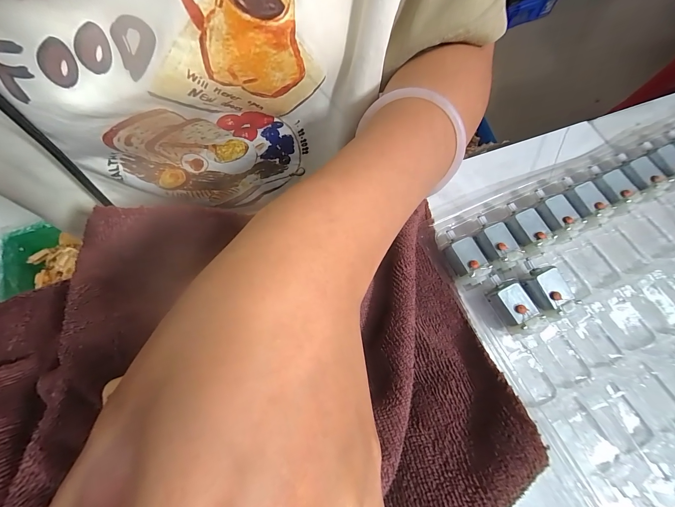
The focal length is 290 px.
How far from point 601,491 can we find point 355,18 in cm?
28.0

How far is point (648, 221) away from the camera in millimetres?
191

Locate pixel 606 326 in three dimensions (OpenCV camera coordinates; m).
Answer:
(0.152, 0.041, 0.164)

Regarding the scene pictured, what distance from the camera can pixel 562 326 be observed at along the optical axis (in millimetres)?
159

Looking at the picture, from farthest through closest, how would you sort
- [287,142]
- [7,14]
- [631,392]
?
[287,142]
[631,392]
[7,14]

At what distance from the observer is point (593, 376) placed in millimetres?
156

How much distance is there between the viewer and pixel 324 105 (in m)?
0.216

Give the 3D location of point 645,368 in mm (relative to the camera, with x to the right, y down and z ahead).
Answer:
(166, 62, 155)

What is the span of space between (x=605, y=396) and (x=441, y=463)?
99 millimetres

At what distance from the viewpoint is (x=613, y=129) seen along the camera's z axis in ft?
0.703

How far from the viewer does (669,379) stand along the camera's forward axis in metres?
0.155

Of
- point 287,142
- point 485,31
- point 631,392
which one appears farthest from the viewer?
point 287,142

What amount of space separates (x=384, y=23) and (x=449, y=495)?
0.237m

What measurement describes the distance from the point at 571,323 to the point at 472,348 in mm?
58

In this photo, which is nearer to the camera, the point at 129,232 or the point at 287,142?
the point at 129,232

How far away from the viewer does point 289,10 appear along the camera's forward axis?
0.487 ft

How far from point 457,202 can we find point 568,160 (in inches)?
3.81

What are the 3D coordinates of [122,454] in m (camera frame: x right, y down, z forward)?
(-0.049, 0.046, 0.066)

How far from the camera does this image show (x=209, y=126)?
7.68 inches

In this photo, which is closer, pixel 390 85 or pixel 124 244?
pixel 124 244

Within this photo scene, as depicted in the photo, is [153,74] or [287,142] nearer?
[153,74]

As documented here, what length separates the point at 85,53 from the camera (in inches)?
5.34

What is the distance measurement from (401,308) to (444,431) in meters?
0.059
